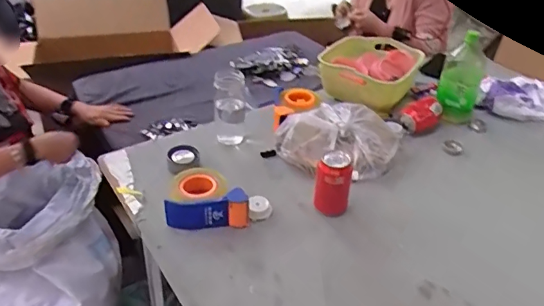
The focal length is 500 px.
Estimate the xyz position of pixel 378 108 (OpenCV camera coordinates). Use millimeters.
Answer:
(249, -103, 1163)

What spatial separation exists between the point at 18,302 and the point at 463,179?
105.2 centimetres

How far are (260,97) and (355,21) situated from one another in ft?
1.540

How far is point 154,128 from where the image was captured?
1369 mm

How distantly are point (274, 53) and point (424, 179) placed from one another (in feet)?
2.816

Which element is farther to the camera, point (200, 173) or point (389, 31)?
point (389, 31)

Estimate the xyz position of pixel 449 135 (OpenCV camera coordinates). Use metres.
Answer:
(0.399, -0.040, 1.120)

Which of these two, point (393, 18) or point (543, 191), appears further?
point (393, 18)

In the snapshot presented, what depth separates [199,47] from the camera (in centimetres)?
181.6

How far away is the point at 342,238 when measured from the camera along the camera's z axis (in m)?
0.916

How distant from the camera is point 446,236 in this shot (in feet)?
3.091

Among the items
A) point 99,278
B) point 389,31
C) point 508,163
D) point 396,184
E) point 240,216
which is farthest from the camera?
point 389,31

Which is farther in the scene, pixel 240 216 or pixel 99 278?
pixel 99 278

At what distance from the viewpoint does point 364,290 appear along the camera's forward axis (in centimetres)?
86.8

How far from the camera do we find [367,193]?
93.8 centimetres

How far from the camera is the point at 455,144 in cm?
110.3

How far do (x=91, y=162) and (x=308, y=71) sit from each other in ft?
2.614

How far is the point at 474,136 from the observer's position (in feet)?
3.737

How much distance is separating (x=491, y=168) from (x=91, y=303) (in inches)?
37.46

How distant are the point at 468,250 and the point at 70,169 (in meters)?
0.920

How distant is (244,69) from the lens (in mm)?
1633

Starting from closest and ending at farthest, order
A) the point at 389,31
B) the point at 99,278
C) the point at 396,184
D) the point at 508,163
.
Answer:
the point at 396,184
the point at 508,163
the point at 99,278
the point at 389,31

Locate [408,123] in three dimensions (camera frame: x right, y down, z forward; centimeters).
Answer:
(30.5, -6.7, 111.5)
